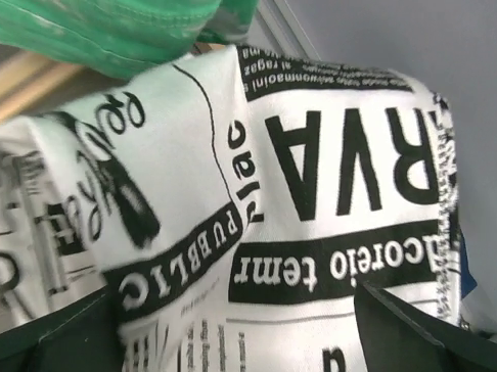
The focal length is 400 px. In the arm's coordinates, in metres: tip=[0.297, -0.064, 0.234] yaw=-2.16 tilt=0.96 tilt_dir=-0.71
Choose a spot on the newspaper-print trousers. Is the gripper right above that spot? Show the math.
Newspaper-print trousers: pixel (330, 200)
Spot straight below the gripper: (226, 284)
Error right in the picture ≈ 0.048 m
Error up in the picture ≈ 0.041 m
Picture right, in the arm's axes = (cos(yaw), sin(yaw)) = (cos(-2.16), sin(-2.16)) = (-0.556, -0.831)
Picture up, in the arm's axes = (-sin(yaw), cos(yaw)) = (0.831, -0.556)
Move = error right · picture right + error up · picture up = 0.048 · (-0.556, -0.831) + 0.041 · (0.831, -0.556) = (0.007, -0.063) m
Goal = tip + move = (0.297, -0.064) + (0.007, -0.063) = (0.304, -0.127) m
Length of the move = √(0.007² + (-0.063)²) = 0.063 m
Lined up (within 0.02 m)? 0.063 ≥ 0.02, so no
